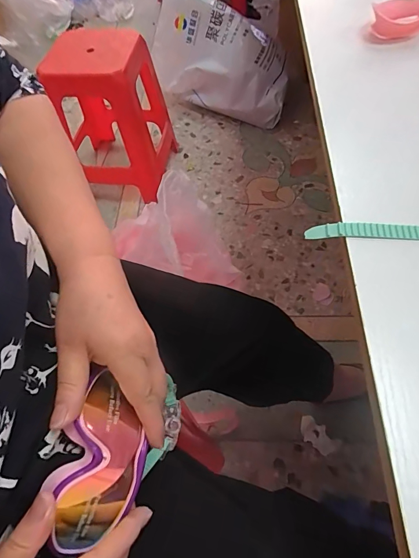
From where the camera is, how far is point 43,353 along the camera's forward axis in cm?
28.6

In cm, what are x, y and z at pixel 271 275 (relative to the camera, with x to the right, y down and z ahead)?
(19.7, -1.6, 113.4)

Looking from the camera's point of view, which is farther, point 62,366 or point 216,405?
point 216,405

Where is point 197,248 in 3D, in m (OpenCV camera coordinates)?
(-0.029, -0.083, 0.915)

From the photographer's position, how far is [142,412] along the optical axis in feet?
0.913

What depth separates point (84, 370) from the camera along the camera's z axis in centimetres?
26.9

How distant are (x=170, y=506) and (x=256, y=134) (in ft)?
4.765

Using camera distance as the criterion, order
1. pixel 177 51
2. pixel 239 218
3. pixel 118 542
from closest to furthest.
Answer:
pixel 118 542
pixel 239 218
pixel 177 51

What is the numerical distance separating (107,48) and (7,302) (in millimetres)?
1106

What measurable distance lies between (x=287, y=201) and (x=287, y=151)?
0.270 m

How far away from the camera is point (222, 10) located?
133.0cm

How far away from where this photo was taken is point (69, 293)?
0.278m

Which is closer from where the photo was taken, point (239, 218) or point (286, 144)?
point (239, 218)

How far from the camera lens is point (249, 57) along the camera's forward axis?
1424mm

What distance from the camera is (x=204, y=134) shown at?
4.972ft

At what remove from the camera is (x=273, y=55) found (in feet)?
4.708

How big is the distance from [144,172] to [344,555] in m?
1.190

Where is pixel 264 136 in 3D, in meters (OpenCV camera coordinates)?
(0.239, -0.621, 1.510)

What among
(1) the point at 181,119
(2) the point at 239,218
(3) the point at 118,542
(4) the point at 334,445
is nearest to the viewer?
(3) the point at 118,542

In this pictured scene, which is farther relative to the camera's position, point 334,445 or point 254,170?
point 254,170

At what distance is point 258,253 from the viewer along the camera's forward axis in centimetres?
117.7

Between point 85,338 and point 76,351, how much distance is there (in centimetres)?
1.2

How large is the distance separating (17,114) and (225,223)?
0.996m
